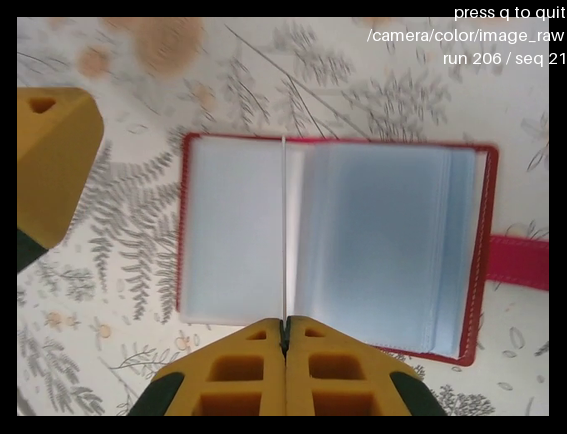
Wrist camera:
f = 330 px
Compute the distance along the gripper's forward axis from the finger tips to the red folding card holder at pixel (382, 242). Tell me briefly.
6.7 centimeters more.

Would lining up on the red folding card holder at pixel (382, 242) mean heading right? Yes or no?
Yes.

